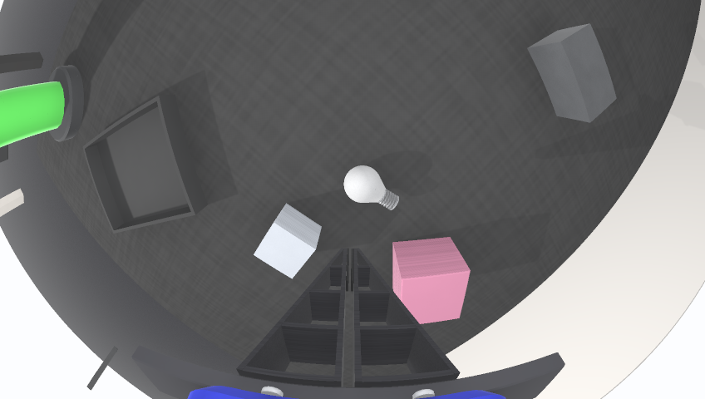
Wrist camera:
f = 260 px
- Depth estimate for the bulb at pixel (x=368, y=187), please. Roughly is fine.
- 17 centimetres.
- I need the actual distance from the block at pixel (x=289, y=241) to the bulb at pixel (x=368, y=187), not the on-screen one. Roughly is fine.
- 6 centimetres.
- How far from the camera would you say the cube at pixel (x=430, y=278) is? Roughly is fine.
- 16 centimetres.
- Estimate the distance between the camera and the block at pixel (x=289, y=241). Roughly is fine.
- 17 centimetres.
